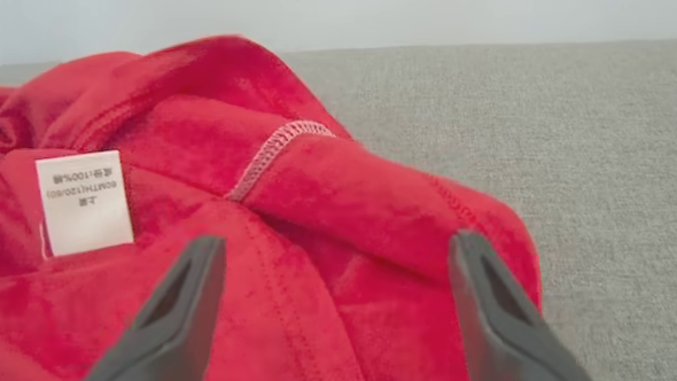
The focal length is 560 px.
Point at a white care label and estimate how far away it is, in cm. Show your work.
Location: (83, 187)
Edges: (75, 155), (92, 249)
Size in the image = sqrt((92 - 75)**2 + (249 - 155)**2) = 96 px
Actual size ~ 3.2 cm
Depth = focal length * actual size / size in the image = 560 * 3.2 / 96 = 18.7 cm
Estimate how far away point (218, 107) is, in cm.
20.4
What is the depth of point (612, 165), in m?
0.253
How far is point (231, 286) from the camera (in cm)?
18.2
